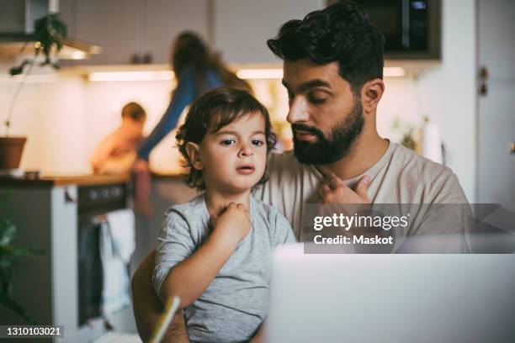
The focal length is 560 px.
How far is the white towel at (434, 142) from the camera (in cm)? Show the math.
Opposite edges: (432, 121), (432, 160)
Actual size: about 8.6 cm
Apparent size = 160 - 121 = 39 px
Distance = focal length * actual size / apparent size = 560 * 8.6 / 39 = 123.5 cm
